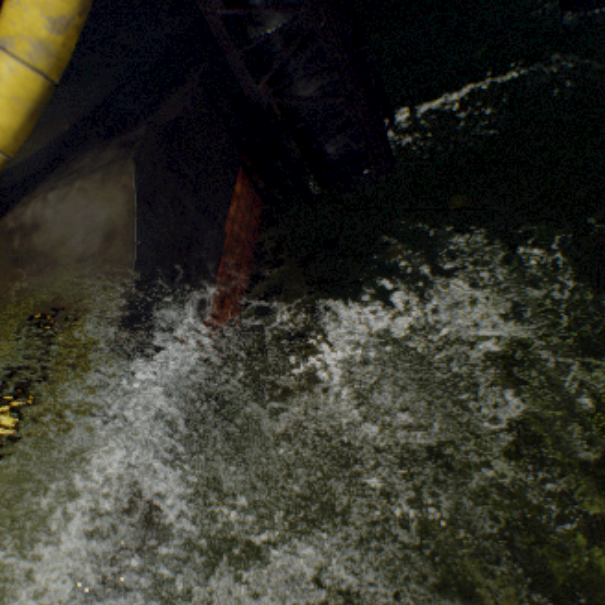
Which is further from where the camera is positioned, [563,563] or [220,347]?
[563,563]

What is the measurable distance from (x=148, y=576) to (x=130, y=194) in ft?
6.93

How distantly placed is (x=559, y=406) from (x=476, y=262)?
244 cm

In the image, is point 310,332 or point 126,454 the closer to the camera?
point 126,454

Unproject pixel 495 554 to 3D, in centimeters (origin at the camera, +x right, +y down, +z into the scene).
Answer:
(182, 249, 608)

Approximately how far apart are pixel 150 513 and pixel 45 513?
0.63 meters

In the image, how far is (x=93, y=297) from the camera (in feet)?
10.1

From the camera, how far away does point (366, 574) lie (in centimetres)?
557

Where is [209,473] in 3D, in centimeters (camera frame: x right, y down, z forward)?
(-58, 104, 347)

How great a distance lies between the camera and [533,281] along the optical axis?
3.53 metres

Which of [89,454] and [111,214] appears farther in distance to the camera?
[111,214]

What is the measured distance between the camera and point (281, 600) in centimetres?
433

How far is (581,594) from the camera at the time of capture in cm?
581

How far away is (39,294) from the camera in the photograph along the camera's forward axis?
3315 millimetres

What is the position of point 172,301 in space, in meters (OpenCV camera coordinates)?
(-0.77, 0.00, 3.34)

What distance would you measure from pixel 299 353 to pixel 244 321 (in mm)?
1091

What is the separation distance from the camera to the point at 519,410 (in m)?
7.23

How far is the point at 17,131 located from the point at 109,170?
56cm

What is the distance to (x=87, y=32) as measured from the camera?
20.3ft

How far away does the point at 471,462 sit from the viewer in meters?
6.79

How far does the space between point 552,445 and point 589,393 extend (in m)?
0.77

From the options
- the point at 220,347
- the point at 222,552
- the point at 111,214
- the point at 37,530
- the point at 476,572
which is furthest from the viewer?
the point at 476,572

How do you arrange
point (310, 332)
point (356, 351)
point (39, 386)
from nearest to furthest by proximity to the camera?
1. point (39, 386)
2. point (310, 332)
3. point (356, 351)
